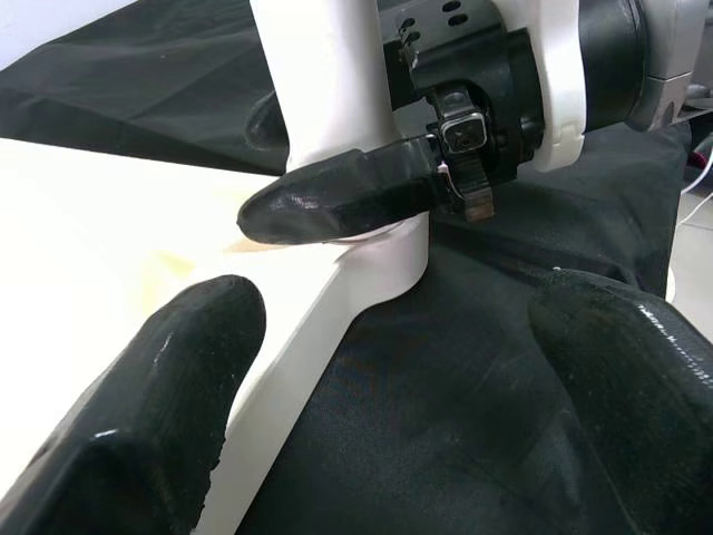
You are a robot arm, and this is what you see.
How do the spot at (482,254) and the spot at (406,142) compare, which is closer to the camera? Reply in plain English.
The spot at (406,142) is the nearer one.
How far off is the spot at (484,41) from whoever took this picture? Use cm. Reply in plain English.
It's roughly 11.4 centimetres from the lens.
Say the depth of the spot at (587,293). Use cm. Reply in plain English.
Depth: 8.0 centimetres.
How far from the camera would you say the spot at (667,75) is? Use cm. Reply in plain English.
Depth: 11.4 centimetres.
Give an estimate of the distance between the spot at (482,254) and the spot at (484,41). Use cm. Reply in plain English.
Best guess: 9.2 centimetres.
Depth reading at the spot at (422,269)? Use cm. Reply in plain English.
Maybe 17.9 centimetres.
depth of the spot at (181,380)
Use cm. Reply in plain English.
Looks like 6.4 centimetres.
